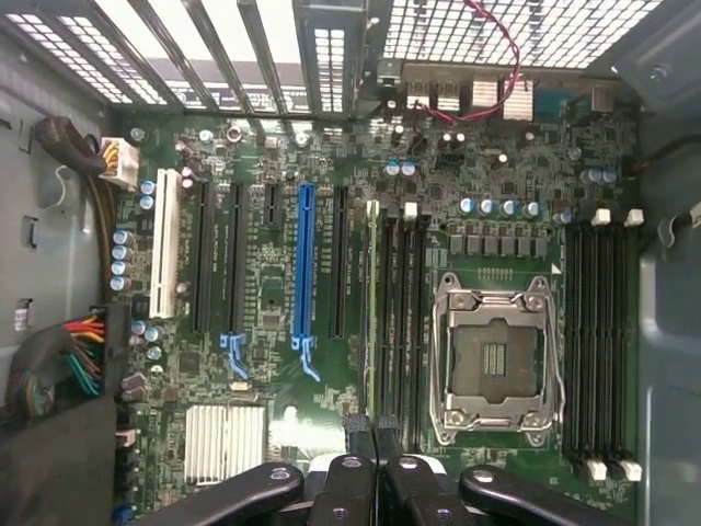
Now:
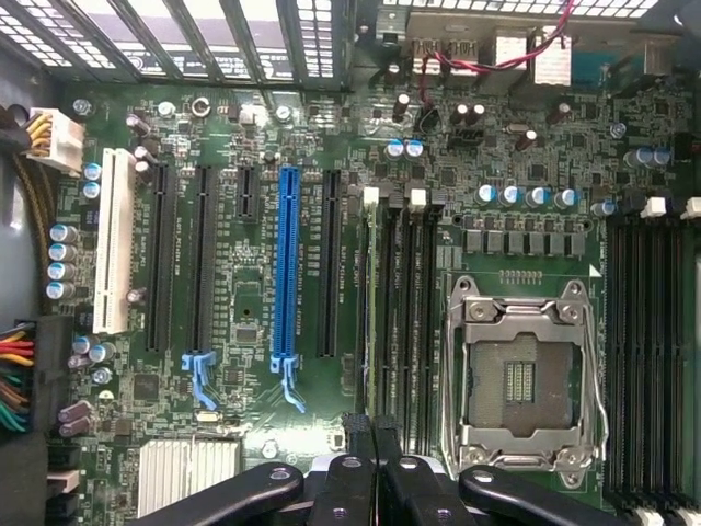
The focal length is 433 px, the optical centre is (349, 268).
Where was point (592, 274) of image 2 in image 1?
[553, 271]
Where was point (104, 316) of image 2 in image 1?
[158, 303]
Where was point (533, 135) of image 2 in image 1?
[505, 158]
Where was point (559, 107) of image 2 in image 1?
[525, 136]
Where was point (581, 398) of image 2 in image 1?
[543, 372]
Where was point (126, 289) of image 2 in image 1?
[174, 283]
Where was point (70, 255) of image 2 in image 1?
[128, 255]
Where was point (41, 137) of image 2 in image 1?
[111, 161]
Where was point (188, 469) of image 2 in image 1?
[225, 429]
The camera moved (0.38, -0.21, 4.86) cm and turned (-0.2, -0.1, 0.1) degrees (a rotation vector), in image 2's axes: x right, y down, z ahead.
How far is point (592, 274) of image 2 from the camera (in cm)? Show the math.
Same point in image 1: (553, 271)
Lens distortion: small
With the camera's turn undone = (553, 271) rotated by (0.2, 0.1, -0.1) degrees = (554, 269)
Parallax in x = 554 - 592 = -38 px
Pixels from centre = 554 - 349 = 205 px
Depth = (focal length × move right - pixels from centre × move ahead) / parallax = (433 × 0.38 - 205 × 4.86) / (-38) = (164.54 - 996.3) / (-38) = -831.76 / (-38) = 21.9 cm
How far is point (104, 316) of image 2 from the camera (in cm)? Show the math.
Same point in image 1: (158, 303)
Lens distortion: small
With the camera's turn undone = (158, 303) rotated by (0.2, 0.1, -0.1) degrees = (159, 302)
Parallax in x = 159 - 104 = 55 px
Pixels from centre = 159 - 349 = -190 px
Depth = (focal length × move right - pixels from centre × move ahead) / parallax = (433 × 0.38 - (-190) × 4.86) / 55 = (164.54 - (-923.4)) / 55 = 1087.94 / 55 = 19.8 cm
